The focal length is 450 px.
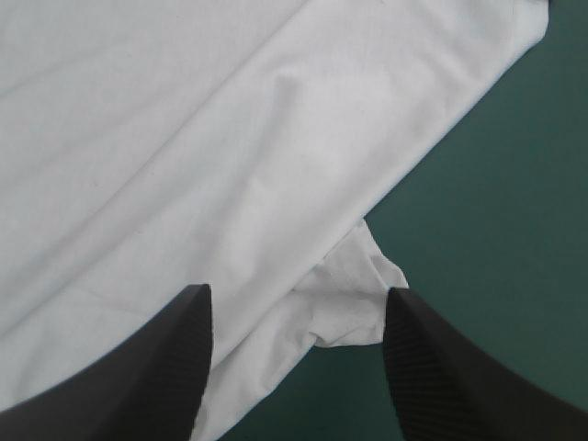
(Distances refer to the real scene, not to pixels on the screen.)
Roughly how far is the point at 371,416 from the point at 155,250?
6.14 inches

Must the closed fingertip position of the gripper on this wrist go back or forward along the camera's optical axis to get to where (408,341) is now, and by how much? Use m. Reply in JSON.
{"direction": "back", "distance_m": 0.022}

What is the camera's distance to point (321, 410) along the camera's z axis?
0.836 feet

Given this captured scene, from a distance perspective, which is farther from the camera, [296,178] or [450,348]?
[296,178]

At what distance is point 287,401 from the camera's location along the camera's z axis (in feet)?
0.843

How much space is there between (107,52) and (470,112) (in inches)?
9.07

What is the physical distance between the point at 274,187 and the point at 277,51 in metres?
0.085

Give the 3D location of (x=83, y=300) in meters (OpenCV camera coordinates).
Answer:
(-0.124, 0.060, 0.271)

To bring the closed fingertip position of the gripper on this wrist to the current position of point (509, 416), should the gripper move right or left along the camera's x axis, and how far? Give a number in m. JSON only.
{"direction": "right", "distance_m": 0.030}

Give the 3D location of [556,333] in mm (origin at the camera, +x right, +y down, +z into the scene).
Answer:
(144, 73, 251)

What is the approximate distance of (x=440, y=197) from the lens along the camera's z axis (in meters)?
0.265

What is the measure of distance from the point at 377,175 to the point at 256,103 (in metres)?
0.086

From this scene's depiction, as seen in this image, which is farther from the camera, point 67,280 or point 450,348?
point 67,280

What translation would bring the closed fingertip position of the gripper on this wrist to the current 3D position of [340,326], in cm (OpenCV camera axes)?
(2.5, 3.9, 13.2)

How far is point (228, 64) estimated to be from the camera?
287 mm

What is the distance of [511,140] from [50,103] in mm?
285

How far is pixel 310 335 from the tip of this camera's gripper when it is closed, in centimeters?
13.9

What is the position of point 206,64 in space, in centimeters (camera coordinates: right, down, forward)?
(-5.5, -8.5, 28.8)

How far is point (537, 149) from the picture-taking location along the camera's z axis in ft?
0.863

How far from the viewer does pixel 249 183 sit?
0.276 m

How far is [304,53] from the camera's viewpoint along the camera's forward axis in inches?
11.10

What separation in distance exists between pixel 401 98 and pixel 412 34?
4.1 cm

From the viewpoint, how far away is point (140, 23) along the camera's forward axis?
29.3 cm

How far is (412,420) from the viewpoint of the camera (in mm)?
98
